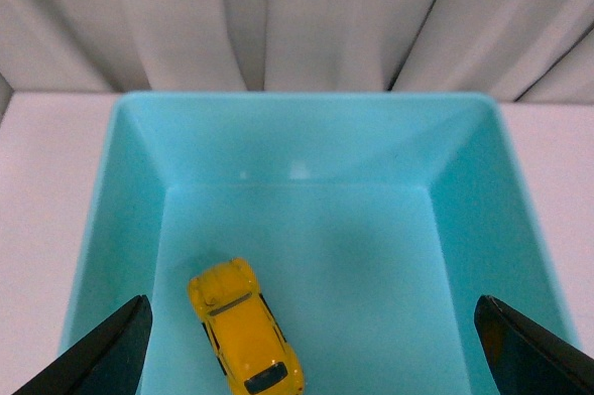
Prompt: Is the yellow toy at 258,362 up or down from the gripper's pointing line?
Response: down

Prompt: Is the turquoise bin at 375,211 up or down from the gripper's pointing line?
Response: down

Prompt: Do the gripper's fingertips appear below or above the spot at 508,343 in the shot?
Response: above

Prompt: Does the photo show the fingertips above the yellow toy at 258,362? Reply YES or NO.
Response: YES

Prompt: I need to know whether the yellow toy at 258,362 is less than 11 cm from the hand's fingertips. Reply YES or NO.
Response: NO

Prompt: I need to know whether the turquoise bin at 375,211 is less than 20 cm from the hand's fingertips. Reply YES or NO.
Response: NO

